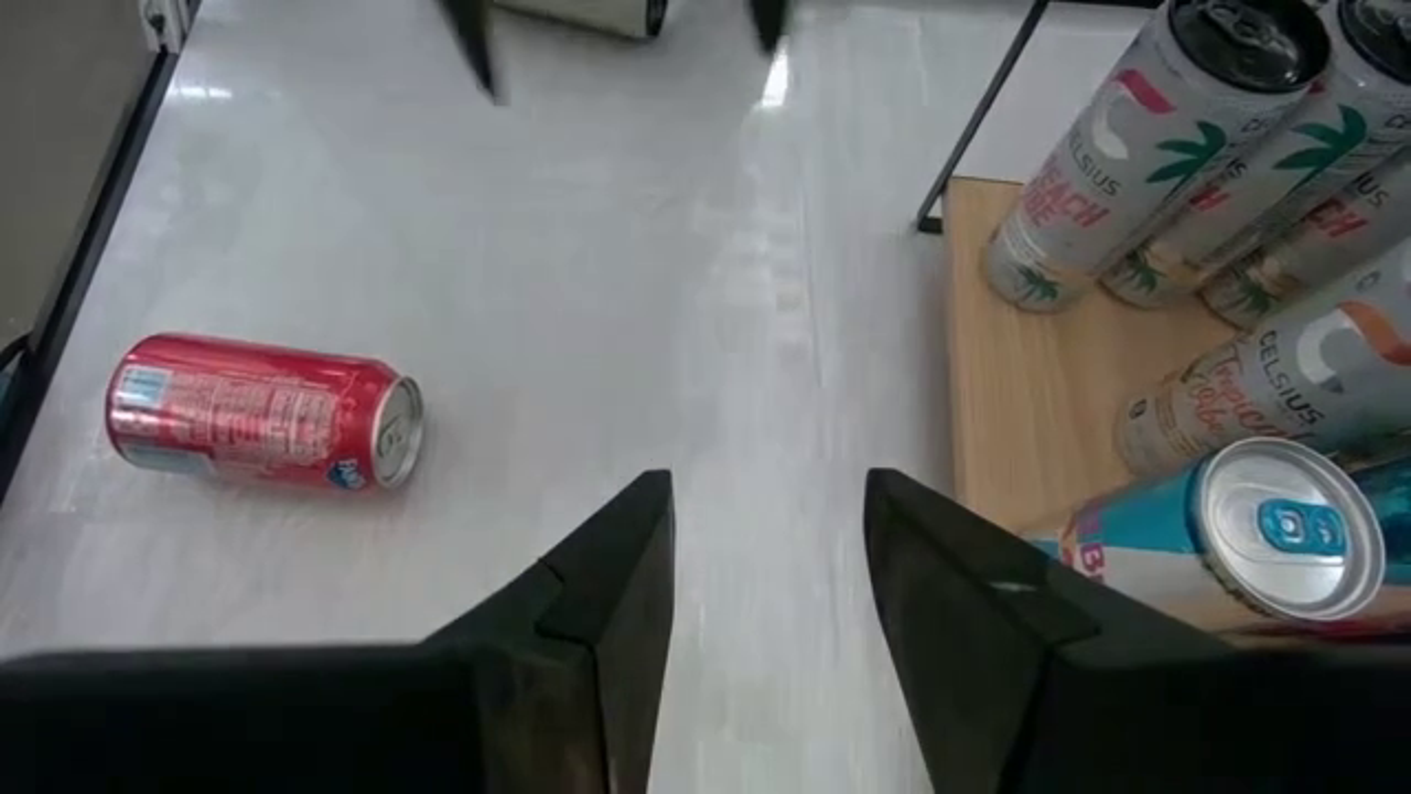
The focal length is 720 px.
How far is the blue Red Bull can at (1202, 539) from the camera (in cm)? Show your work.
Physical span ~ 4.7 cm
Edges: (1177, 475), (1239, 631)
Span in pixels = sqrt((1239 - 1177)**2 + (631 - 475)**2) = 168 px
Depth = focal length * physical span / span in pixels = 720 * 4.7 / 168 = 20.1 cm
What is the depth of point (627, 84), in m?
0.481
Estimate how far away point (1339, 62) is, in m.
0.231
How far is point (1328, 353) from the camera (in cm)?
24.7
